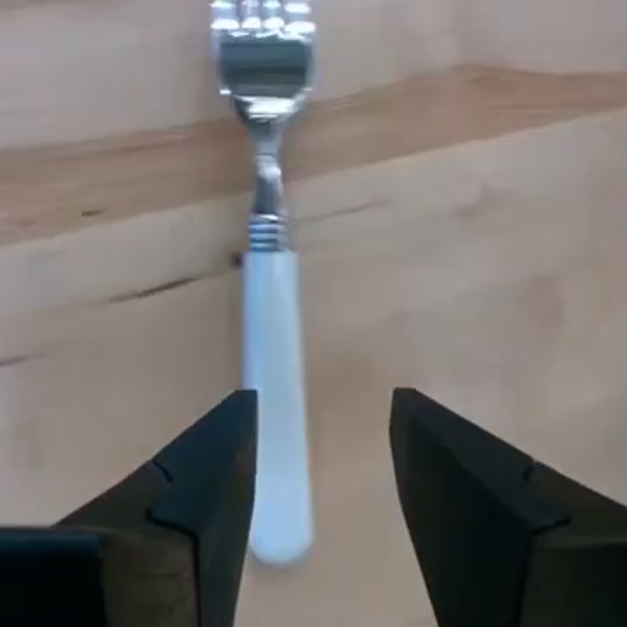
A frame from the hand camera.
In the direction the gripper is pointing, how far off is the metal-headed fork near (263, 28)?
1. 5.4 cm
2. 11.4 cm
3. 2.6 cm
1. 5.4 cm
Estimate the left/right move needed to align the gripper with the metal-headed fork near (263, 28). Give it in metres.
Left 0.014 m.
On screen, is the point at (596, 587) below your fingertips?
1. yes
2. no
1. yes
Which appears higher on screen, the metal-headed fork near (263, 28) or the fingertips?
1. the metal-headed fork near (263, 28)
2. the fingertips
1. the metal-headed fork near (263, 28)
